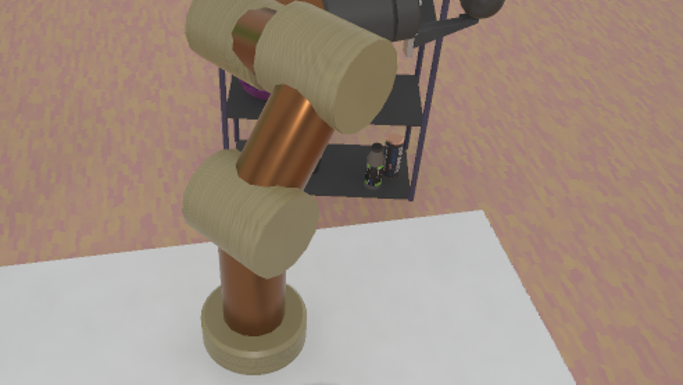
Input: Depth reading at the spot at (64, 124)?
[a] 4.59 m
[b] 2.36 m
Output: b
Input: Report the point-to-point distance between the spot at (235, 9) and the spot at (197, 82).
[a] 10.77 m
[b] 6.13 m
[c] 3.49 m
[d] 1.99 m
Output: d
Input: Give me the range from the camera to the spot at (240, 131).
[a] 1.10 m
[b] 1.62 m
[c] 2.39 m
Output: c
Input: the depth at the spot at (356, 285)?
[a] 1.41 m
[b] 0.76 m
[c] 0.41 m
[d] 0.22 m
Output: b
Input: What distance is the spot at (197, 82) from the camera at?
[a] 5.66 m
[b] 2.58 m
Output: b
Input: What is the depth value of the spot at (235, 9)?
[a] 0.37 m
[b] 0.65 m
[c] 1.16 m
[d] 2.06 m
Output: b
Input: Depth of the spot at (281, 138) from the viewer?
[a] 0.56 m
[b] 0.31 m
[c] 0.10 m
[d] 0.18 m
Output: a
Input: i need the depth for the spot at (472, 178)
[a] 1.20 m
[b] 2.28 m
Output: b
